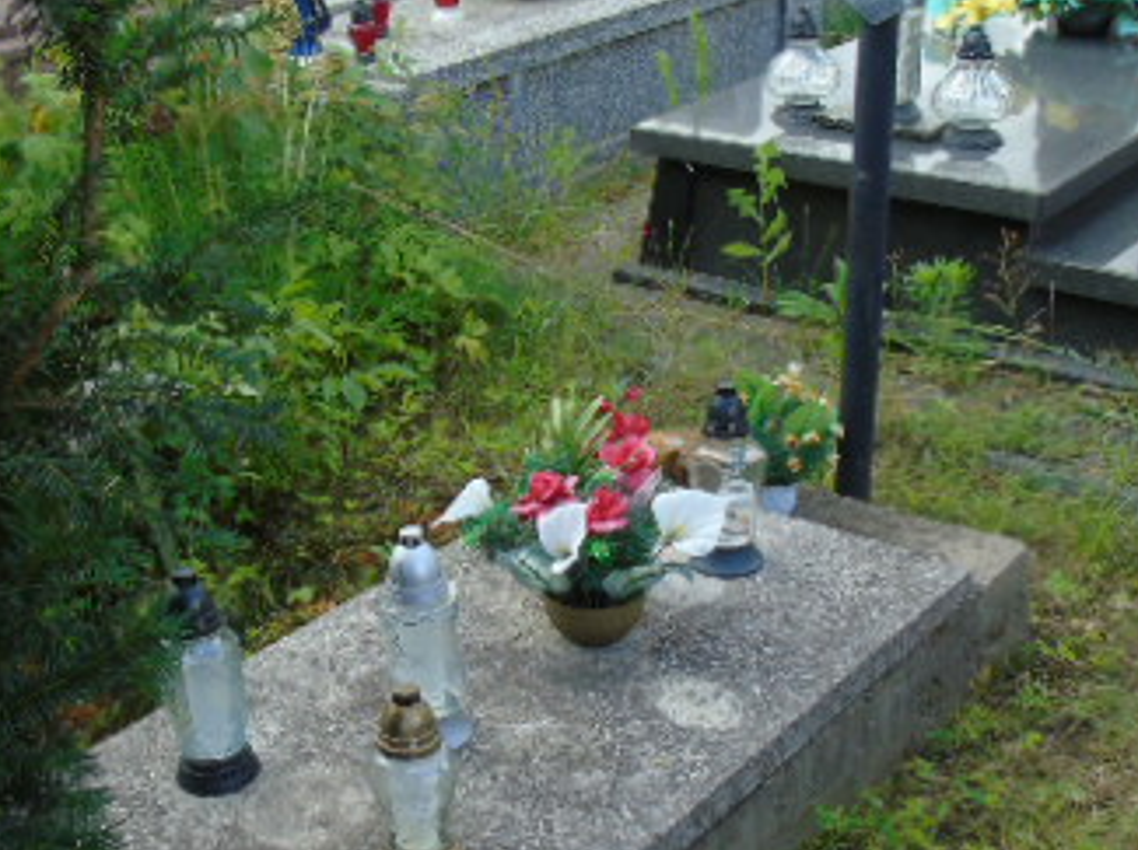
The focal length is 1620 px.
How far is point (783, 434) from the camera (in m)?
2.45
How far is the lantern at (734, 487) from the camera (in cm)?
240.9
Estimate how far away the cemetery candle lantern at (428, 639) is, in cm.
199.9
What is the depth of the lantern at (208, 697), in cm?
200.8
